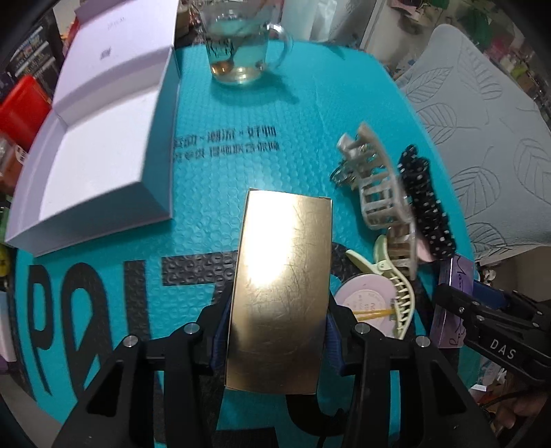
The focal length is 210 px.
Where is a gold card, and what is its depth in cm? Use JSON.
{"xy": [280, 302], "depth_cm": 9.1}
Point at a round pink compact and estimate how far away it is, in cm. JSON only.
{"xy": [366, 291], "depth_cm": 13.3}
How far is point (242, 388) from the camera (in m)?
0.08
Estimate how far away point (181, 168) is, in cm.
17.4
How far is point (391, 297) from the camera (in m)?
0.13
